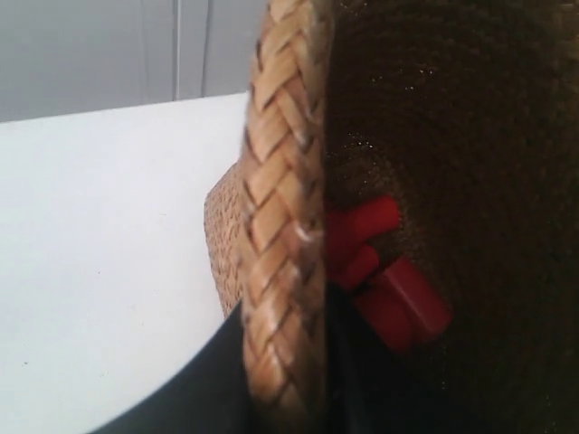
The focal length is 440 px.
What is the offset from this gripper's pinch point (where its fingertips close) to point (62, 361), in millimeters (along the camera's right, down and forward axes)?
(-150, 76, 177)

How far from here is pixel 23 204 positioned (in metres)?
0.346

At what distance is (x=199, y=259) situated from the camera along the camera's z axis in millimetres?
354

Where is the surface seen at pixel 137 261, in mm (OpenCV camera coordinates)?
(-114, 50, 342)

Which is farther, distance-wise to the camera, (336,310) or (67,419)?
(67,419)

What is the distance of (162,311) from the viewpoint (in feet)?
1.073

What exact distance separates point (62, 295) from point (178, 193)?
0.116 metres

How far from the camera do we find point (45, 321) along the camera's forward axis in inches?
12.09

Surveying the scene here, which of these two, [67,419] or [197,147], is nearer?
[67,419]

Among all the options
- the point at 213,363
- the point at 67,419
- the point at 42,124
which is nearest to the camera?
the point at 213,363

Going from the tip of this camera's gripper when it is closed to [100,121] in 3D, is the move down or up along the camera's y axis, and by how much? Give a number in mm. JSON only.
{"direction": "up", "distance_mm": 99}

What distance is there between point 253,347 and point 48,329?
288 mm

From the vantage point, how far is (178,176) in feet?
1.275

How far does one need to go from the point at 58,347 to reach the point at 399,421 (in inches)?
11.85

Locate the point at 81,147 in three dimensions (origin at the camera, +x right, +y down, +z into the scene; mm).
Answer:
(-175, -42, 383)

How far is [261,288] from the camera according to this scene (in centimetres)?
6.9

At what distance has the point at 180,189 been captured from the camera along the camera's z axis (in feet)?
1.254

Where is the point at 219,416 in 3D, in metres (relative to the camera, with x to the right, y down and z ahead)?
(-0.009, 0.030, 0.062)

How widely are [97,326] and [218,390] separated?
27.8 cm

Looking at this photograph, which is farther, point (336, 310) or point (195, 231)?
point (195, 231)

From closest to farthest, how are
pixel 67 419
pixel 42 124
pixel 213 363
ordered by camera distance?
pixel 213 363, pixel 67 419, pixel 42 124

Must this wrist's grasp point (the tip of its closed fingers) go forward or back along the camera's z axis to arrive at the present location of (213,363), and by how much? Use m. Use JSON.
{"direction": "back", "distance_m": 0.042}

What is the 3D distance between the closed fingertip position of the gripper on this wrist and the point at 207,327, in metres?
0.226

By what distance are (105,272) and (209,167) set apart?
12.5 cm

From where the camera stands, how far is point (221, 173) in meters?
0.399

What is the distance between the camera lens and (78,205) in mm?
355

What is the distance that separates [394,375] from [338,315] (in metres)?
0.023
